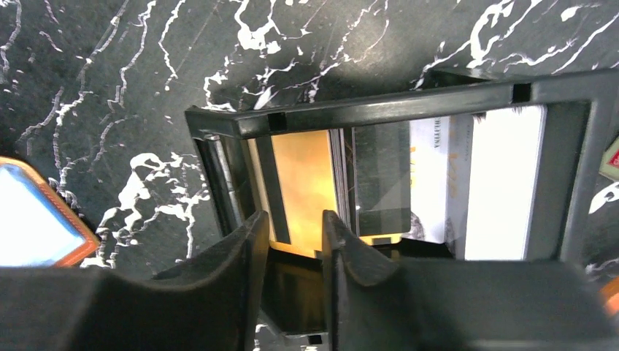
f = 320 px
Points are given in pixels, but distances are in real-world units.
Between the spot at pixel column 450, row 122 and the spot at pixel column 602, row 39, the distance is 9.5 cm.
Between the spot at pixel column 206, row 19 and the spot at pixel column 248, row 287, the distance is 14.8 cm.
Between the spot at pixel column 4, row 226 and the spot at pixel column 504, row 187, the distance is 31.7 cm.
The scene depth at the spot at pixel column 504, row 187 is 15.2 cm.
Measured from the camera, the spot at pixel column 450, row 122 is 18.0 cm away.
